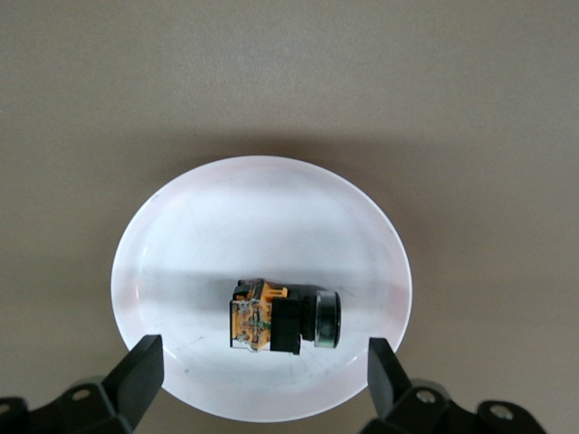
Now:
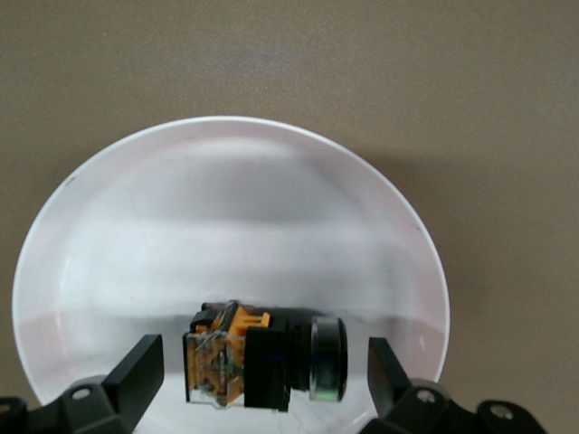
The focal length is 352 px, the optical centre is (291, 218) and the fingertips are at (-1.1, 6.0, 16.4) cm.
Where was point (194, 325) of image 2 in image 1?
[235, 295]
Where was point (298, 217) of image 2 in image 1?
[308, 221]
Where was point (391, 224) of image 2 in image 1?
[373, 227]
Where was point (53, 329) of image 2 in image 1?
[133, 297]
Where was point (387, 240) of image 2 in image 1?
[370, 236]
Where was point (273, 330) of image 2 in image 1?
[290, 299]
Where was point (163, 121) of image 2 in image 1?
[216, 159]
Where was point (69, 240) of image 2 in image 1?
[146, 236]
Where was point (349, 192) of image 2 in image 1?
[344, 204]
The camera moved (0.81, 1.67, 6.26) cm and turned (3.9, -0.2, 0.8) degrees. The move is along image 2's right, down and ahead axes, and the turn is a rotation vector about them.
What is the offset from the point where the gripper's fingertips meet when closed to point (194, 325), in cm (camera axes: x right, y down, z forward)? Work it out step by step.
Same point in image 1: (235, 295)
Lens distortion: small
Corrected for the turn = (235, 295) rotated by (-3.9, 0.2, -0.8) degrees = (237, 321)
Disparity in x = 237 − 194 = 43 px
Pixels from centre = 237 − 291 = -54 px
Depth = (focal length × move right − pixels from centre × move ahead) ÷ disparity = (352 × 0.81 − (-54) × 6.26) ÷ 43 = (285.12 − (-338.04)) ÷ 43 = 623.16 ÷ 43 = 14.5 cm
Right of the camera = (x − centre x) × depth ÷ focal length = (194 − 291) × 14.5 ÷ 352 = -4.0 cm
Down from the camera = (y − centre y) × depth ÷ focal length = (325 − 218) × 14.5 ÷ 352 = 4.4 cm
From the fingertips = (right, down, depth) − fingertips = (-4.0, 4.4, 14.5) − (-1.1, 6.0, 16.4) = (-2.9, -1.6, -1.9) cm
Between the fingers? maybe
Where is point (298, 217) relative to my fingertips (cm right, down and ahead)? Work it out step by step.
Same point in image 1: (308, 221)
Lens distortion: small
Corrected for the turn = (308, 221) rotated by (-3.9, 0.2, -0.8) degrees = (309, 245)
Disparity in y = 245 − 217 = 28 px
Pixels from centre = 245 − 218 = 27 px
Depth = (focal length × move down − pixels from centre × move ahead) ÷ disparity = (352 × 1.67 − 27 × 6.26) ÷ 28 = (587.84 − 169.02) ÷ 28 = 418.82 ÷ 28 = 15.0 cm
Right of the camera = (x − centre x) × depth ÷ focal length = (298 − 291) × 15.0 ÷ 352 = 0.3 cm
Down from the camera = (y − centre y) × depth ÷ focal length = (217 − 218) × 15.0 ÷ 352 = 0.0 cm
From the fingertips = (right, down, depth) − fingertips = (0.3, 0.0, 15.0) − (-1.1, 6.0, 16.4) = (1.4, -6.0, -1.4) cm
Between the fingers? no
